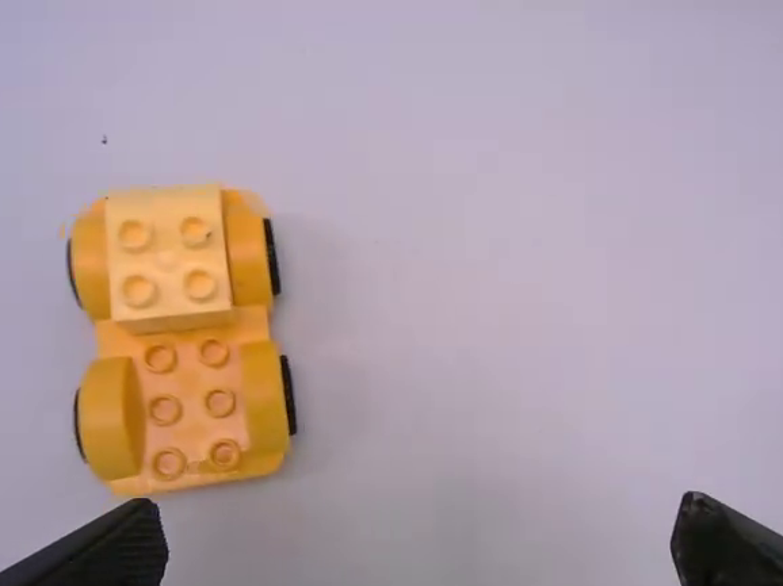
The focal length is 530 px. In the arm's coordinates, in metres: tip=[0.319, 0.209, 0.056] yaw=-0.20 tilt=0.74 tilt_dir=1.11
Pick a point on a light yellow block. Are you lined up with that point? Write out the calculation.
Light yellow block: at (168, 257)
Spot straight below the gripper: (354, 500)
Gap right in the image ≈ -0.059 m
Gap up in the image ≈ 0.069 m
Image right, in the arm's axes = (cos(yaw), sin(yaw)) = (cos(-0.20), sin(-0.20)) = (0.980, -0.199)
Image up, in the arm's axes = (-sin(yaw), cos(yaw)) = (0.199, 0.980)
Move = gap right × image right + gap up × image up = -0.059 × (0.980, -0.199) + 0.069 × (0.199, 0.980) = (-0.044, 0.079) m
Goal = tip + move = (0.319, 0.209) + (-0.044, 0.079) = (0.275, 0.288) m
Distance to move = √((-0.044)² + 0.079²) = 0.090 m
Lined up (within 0.02 m)? 0.090 ≥ 0.02, so no
